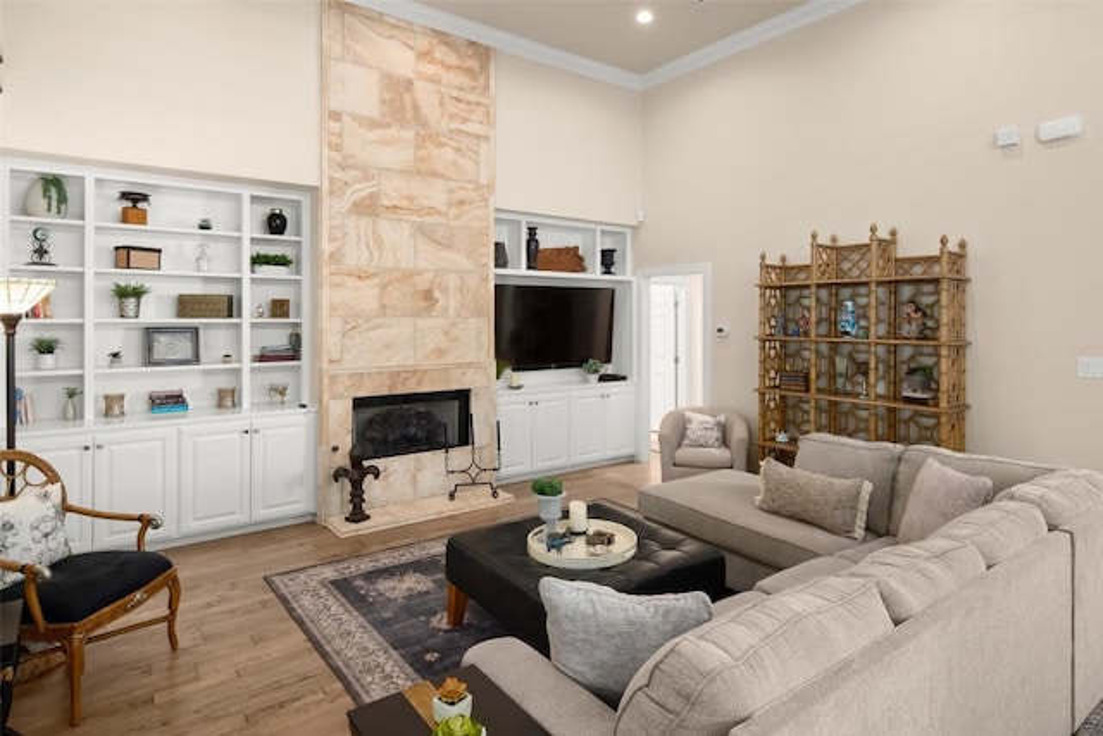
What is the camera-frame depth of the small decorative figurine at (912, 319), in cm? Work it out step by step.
Edges: (912, 299), (912, 339)
Real span parallel to the image plane ≈ 27.8 cm
Span in pixels = 339 − 299 = 40 px
Focal length ≈ 660 px
Depth = focal length × real span ÷ span in pixels = 660 × 27.8 ÷ 40 = 458.7 cm
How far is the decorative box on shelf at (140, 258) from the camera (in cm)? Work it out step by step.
Edges: (114, 256), (161, 259)
Real span parallel to the image plane ≈ 33.1 cm
Span in pixels = √((161 − 114)² + (259 − 256)²) = 47 px
Depth = focal length × real span ÷ span in pixels = 660 × 33.1 ÷ 47 = 464.8 cm
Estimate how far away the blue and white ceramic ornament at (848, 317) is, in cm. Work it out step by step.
Edges: (848, 298), (849, 336)
Real span parallel to the image plane ≈ 29.3 cm
Span in pixels = √((849 − 848)² + (336 − 298)²) = 38 px
Depth = focal length × real span ÷ span in pixels = 660 × 29.3 ÷ 38 = 508.9 cm
